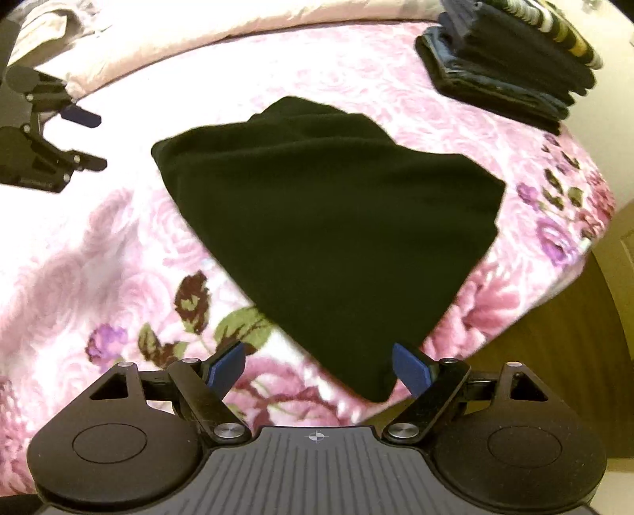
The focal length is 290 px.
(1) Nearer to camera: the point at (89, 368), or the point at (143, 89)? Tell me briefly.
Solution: Should be the point at (89, 368).
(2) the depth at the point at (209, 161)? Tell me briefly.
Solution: 300 mm.
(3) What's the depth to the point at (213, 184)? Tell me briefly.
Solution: 305 mm, roughly.
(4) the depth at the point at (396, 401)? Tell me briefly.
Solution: About 272 mm from the camera.
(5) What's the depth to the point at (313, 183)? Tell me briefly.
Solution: I'd say 306 mm.
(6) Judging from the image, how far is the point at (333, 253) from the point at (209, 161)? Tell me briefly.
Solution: It's about 176 mm.
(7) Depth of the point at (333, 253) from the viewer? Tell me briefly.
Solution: Maybe 296 mm.
